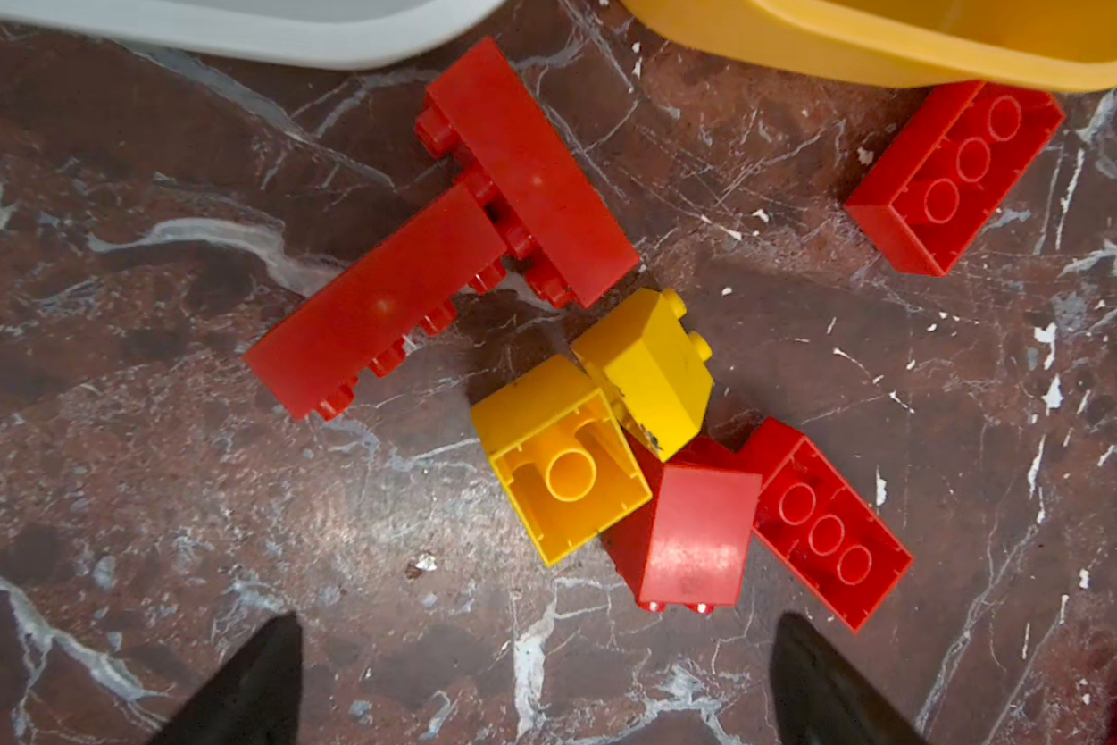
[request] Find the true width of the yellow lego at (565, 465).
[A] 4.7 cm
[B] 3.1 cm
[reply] B
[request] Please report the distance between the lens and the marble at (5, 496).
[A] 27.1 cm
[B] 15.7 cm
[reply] B
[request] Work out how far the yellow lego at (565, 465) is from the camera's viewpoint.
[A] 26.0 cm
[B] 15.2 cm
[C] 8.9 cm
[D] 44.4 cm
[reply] B
